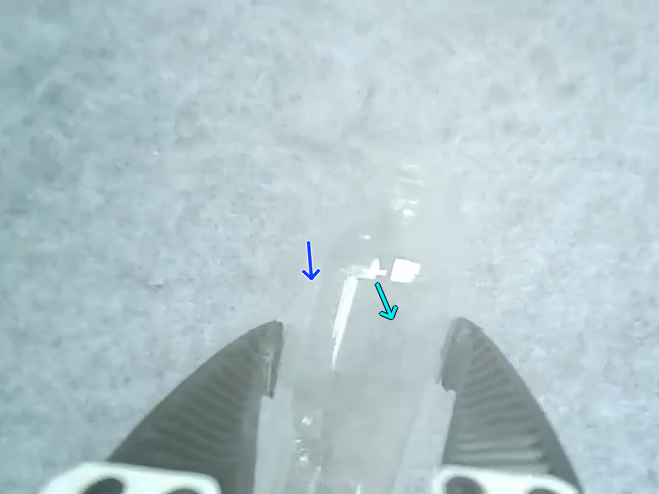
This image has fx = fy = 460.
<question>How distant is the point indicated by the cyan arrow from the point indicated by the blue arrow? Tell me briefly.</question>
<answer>About 28 mm, straight-line.</answer>
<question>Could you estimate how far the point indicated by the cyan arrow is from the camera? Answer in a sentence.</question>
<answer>Its depth is about 143 mm.</answer>
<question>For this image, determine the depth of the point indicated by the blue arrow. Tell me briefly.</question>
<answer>138 mm from the camera.</answer>
